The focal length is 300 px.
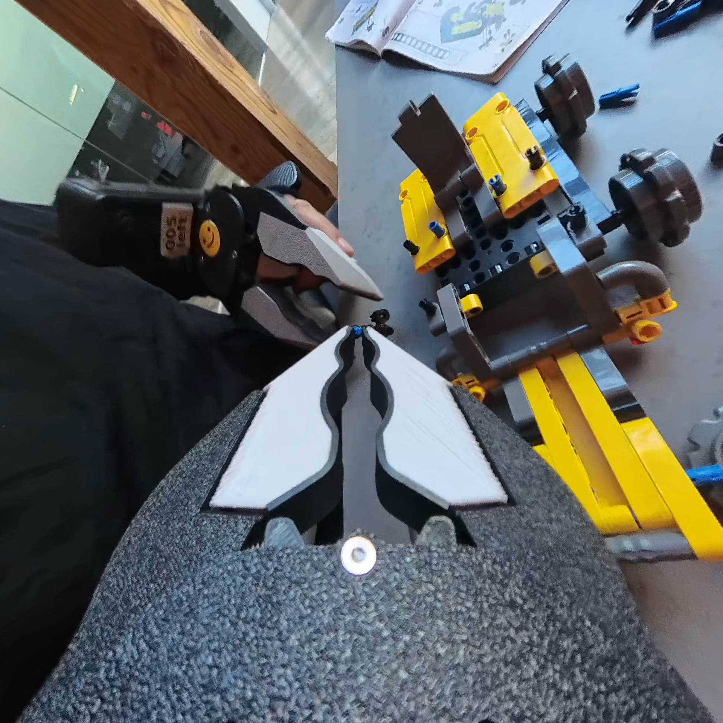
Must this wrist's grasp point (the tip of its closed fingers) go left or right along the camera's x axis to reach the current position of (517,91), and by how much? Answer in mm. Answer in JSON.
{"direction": "right", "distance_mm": 102}

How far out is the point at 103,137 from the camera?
2.789 meters

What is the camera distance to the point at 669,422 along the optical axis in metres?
0.112

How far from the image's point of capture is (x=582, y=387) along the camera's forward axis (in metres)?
0.116

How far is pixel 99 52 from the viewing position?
666 mm

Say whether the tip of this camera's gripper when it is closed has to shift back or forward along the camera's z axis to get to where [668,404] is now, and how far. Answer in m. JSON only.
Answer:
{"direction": "back", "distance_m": 0.039}

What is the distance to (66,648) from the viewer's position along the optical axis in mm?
176

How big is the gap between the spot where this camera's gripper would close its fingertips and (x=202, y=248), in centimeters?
16.5

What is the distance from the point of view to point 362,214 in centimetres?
26.6

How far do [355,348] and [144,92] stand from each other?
970 mm

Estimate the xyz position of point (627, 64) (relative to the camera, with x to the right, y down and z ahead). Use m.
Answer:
(0.139, -0.155, 0.159)

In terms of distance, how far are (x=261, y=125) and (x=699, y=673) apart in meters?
1.090

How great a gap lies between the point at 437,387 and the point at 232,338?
244 millimetres

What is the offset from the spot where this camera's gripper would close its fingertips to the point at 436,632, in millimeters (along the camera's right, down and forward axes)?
(11, 53, -110)

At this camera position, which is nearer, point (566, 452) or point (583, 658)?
point (583, 658)

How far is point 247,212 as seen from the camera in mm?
208

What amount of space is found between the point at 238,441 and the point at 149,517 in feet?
0.075

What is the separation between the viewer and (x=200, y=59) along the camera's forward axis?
69.8 centimetres

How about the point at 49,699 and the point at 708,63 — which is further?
the point at 708,63

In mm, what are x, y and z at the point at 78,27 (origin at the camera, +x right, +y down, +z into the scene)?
(-590, -696, 632)

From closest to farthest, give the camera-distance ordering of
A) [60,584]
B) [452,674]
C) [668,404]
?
[452,674] < [668,404] < [60,584]

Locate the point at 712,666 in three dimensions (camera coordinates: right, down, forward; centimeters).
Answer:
(10.6, 9.2, 9.2)

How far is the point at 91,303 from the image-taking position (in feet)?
0.816

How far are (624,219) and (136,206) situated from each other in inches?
9.80

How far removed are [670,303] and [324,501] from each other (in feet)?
0.434

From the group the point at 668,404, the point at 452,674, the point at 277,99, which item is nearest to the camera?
the point at 452,674

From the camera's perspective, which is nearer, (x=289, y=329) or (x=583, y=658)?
(x=583, y=658)
